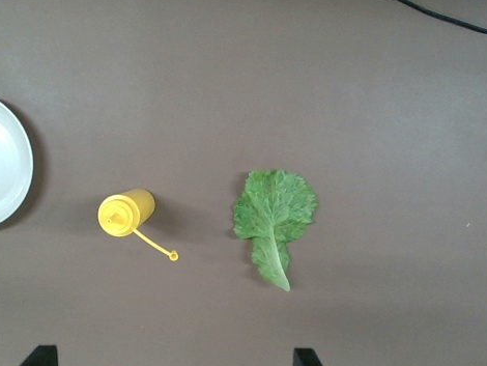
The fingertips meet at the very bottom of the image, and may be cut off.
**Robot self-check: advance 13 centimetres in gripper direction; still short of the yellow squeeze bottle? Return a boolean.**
True

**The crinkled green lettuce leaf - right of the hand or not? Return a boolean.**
True

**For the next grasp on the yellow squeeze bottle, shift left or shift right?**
left

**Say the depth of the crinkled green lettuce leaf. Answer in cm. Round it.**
57

